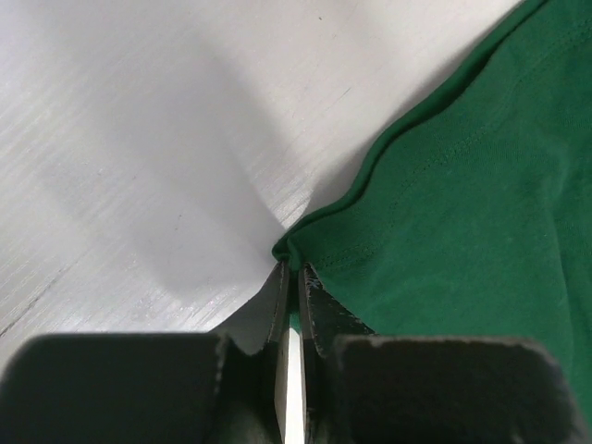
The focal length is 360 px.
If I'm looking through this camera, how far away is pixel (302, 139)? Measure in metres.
0.131 metres
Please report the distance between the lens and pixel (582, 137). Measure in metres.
0.159 metres
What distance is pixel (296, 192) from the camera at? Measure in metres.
0.138 metres
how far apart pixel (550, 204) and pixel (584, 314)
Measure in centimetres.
8.0 centimetres
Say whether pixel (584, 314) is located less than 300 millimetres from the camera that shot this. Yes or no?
yes
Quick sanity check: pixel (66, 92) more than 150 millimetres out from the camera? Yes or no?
no
